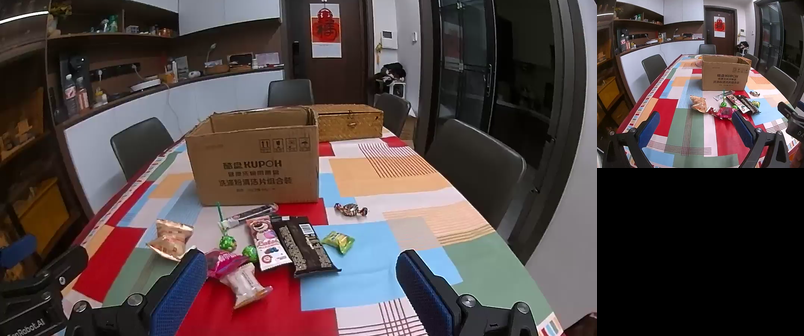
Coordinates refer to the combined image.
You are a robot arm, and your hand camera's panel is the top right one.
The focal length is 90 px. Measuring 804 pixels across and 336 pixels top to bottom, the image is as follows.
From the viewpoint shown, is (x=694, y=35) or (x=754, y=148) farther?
(x=694, y=35)

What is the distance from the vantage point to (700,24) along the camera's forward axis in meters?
1.941

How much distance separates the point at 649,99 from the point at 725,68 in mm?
379

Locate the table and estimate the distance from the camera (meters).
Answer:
[691,133], 0.230 meters

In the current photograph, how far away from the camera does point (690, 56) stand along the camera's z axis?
1157mm

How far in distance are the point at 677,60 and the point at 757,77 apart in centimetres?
84.4

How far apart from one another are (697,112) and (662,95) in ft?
0.650

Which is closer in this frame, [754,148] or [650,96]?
[754,148]

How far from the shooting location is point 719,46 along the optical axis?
7.913 ft

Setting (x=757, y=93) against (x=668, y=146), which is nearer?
(x=668, y=146)

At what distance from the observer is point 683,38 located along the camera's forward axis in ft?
6.528

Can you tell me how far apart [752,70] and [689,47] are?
66.22 inches

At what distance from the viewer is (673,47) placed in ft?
6.518

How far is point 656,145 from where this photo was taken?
180mm

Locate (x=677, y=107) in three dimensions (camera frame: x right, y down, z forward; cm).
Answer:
(-9.2, 9.4, 32.7)

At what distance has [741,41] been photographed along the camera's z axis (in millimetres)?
2128

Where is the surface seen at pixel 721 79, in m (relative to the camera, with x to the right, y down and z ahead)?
(0.096, -0.021, 0.394)

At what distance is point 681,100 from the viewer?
36.5 centimetres

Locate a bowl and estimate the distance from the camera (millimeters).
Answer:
[698, 60], 727 millimeters
